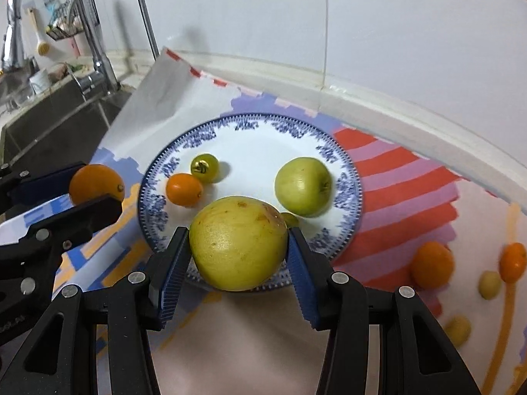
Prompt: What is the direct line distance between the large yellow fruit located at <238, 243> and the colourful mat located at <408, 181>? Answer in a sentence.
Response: As the crow flies, the large yellow fruit located at <238, 243> to the colourful mat is 21.5 centimetres.

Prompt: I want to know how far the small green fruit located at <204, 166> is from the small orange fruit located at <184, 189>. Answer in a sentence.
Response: Going straight from the small green fruit located at <204, 166> to the small orange fruit located at <184, 189> covers 3.1 centimetres.

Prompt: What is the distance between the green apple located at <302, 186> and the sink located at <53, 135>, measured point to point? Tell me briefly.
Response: Straight-line distance, the green apple to the sink: 54.7 centimetres.

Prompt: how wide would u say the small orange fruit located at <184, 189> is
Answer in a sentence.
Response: The true width of the small orange fruit located at <184, 189> is 3.5 centimetres.

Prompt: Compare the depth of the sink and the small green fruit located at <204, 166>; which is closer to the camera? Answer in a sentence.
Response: Between the sink and the small green fruit located at <204, 166>, the lens is nearest to the small green fruit.

